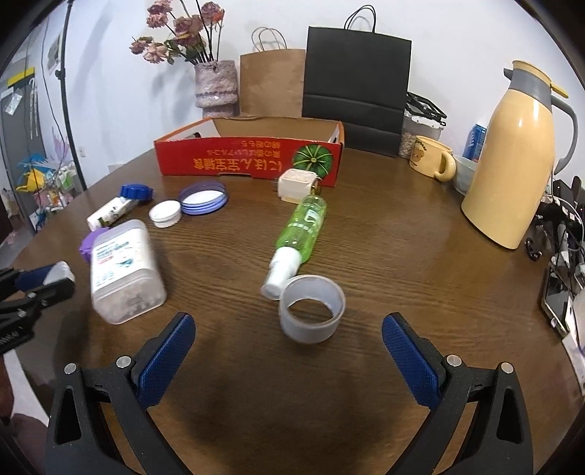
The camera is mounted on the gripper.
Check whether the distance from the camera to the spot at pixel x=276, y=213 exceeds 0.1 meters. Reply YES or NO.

YES

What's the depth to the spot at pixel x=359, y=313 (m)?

about 0.168 meters

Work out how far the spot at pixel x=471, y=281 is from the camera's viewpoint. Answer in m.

about 0.192 meters

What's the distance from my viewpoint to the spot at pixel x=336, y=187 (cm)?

about 33.1 centimeters

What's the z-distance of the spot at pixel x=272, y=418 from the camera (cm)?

about 10.8 centimeters

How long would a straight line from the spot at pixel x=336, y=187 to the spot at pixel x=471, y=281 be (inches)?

about 9.2 inches

